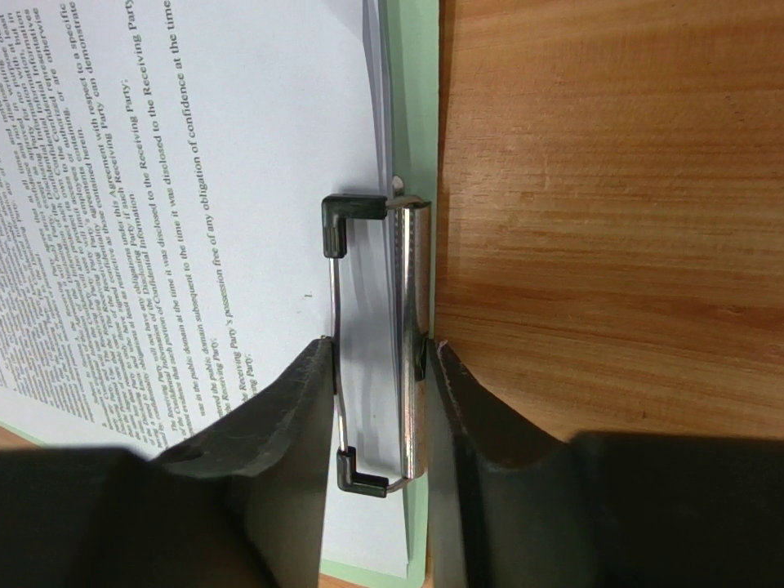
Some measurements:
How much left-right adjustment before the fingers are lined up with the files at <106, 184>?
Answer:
Left: 10.5 cm.
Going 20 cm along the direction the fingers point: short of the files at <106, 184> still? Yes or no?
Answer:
No.
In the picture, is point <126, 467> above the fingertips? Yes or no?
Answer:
No.
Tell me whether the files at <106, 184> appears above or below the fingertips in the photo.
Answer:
Above.
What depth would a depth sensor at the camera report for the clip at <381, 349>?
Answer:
About 15.2 cm.
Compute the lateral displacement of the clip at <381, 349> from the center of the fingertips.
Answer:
Right: 0.2 cm.
